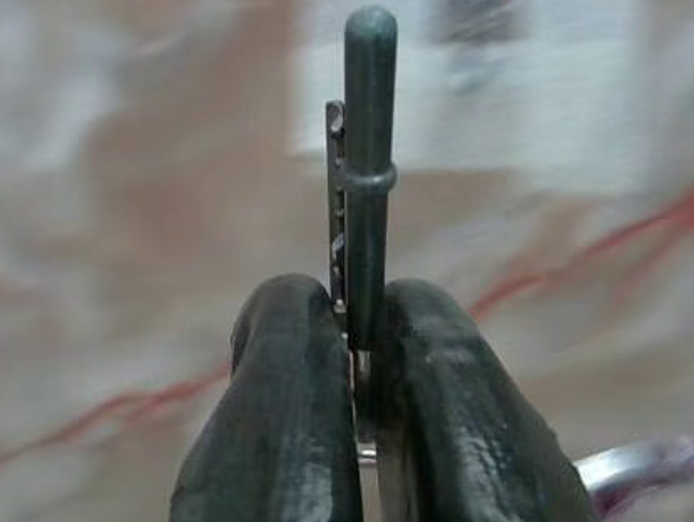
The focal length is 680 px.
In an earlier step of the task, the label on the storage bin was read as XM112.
Is the point at (494, 225) more in the foreground than the point at (263, 47)? (yes/no)
no
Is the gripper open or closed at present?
Closed on an object.
What depth would a depth sensor at the camera report for the point at (482, 204) in cm? Use a full sentence.
The z-distance from the camera to the point at (482, 204) is 20.9 cm.
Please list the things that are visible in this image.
Two dark gripper fingers, a dark rod with a raised ring, a thin notched strip, a blurred shiny curved object and a pale, brownish background with red lines are visible.
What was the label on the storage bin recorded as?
It was XM112.
Is the point at (629, 417) located more distant from the camera compared to the point at (363, 114)? (yes/no)
yes
Which one is less deep in the scene, the point at (664, 425) or the point at (119, 312)? Use a full sentence.
Looking at the point at (664, 425) and the point at (119, 312), the camera sits closer to the point at (119, 312).
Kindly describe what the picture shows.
The picture shows two dark gripper fingers holding a dark, round-tipped rod beside a thin notched strip, in front of a blurred pale and brownish background crossed by red lines.
